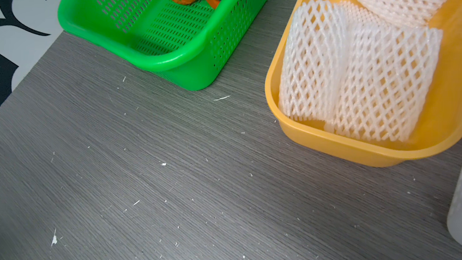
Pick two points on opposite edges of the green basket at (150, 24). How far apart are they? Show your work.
True span ≈ 25.5 cm
Edges: (60, 24), (250, 24)
Apparent span = 250 - 60 = 190 px
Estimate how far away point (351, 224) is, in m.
0.212
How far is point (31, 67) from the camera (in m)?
0.507
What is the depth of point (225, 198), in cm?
25.4
